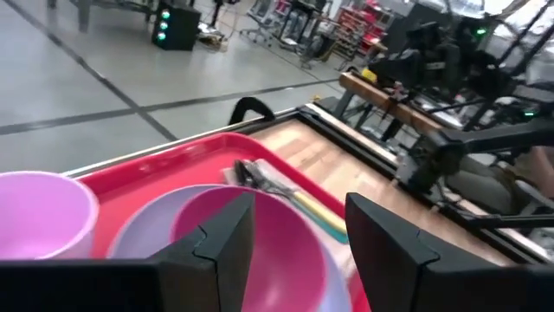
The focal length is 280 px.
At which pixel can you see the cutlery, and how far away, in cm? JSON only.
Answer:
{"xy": [277, 187], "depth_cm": 47.5}

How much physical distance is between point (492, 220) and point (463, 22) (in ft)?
1.406

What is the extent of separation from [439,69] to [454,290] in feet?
1.689

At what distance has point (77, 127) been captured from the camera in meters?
1.637

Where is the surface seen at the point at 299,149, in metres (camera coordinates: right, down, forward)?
(0.046, -0.021, 0.645)

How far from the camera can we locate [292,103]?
3.270 meters

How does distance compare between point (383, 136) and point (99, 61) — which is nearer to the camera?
point (99, 61)

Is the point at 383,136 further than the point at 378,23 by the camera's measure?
No

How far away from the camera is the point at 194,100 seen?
244.4 centimetres

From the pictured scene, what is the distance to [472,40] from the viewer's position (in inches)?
19.70

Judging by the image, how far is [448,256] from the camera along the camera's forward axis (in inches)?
2.37

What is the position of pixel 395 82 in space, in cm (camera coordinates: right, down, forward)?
(22.1, -14.5, 53.1)

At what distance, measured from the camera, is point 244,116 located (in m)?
0.683

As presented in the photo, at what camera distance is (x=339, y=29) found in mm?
4819

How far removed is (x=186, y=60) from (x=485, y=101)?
310.5 centimetres

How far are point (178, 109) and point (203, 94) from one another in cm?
45.3

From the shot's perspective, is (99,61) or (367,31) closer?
(99,61)

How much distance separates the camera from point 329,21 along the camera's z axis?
480.4 centimetres
